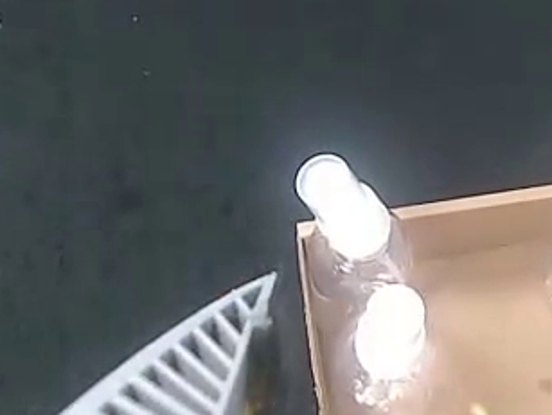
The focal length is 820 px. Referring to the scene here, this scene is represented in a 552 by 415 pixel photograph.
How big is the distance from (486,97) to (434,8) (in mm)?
70

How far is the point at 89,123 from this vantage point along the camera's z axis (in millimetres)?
464

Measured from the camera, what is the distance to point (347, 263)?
0.295 metres

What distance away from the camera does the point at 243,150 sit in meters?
0.448

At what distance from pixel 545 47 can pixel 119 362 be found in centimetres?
28.9

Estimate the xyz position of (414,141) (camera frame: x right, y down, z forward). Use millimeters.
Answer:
(76, -36, 443)

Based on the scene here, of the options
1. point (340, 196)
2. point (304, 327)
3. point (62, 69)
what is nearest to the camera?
point (340, 196)

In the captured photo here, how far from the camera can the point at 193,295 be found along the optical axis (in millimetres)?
412

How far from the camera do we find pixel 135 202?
17.27 inches

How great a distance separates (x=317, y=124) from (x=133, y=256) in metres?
0.120

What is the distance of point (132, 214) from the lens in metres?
0.435

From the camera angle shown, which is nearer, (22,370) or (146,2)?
(22,370)

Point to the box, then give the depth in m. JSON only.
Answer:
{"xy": [518, 362], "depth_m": 0.384}

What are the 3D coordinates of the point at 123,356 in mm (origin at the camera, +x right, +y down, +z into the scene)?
(-71, 70, 401)

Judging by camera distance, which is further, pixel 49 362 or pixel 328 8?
pixel 328 8

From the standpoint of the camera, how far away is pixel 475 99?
450 millimetres

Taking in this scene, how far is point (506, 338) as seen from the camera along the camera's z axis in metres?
0.390

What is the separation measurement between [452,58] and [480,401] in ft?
0.645
